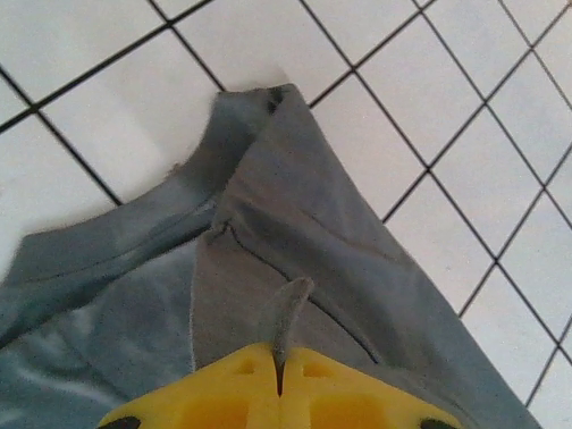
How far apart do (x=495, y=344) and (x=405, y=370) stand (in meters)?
0.098

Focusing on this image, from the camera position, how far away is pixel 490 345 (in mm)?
364

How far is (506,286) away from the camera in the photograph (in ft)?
1.252

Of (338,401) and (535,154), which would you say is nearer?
(338,401)

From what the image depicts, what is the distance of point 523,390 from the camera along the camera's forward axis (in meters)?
0.373

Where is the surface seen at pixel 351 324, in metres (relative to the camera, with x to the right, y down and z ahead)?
(0.043, 0.073, 0.301)

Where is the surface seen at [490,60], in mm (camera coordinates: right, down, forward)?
(189, -142, 416)

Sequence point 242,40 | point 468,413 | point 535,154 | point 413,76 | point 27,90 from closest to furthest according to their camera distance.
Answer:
1. point 27,90
2. point 242,40
3. point 468,413
4. point 413,76
5. point 535,154

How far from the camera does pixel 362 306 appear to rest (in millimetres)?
309

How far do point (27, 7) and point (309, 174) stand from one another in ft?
0.638

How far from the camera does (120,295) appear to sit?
245 millimetres

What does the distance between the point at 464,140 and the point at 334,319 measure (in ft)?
0.655

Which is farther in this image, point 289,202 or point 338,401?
point 289,202

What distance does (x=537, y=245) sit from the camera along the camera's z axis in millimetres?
407

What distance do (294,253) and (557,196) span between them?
29.2cm

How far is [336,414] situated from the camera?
73 mm

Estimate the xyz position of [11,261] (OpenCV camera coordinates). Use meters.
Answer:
(-0.142, 0.024, 0.226)

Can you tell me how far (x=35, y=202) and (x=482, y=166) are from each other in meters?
0.343

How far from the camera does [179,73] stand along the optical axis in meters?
0.282

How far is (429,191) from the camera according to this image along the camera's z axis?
1.181 ft

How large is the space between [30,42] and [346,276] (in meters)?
0.238

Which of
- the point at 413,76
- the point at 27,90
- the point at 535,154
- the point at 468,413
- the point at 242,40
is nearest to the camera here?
the point at 27,90

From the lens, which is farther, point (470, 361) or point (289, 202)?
point (470, 361)
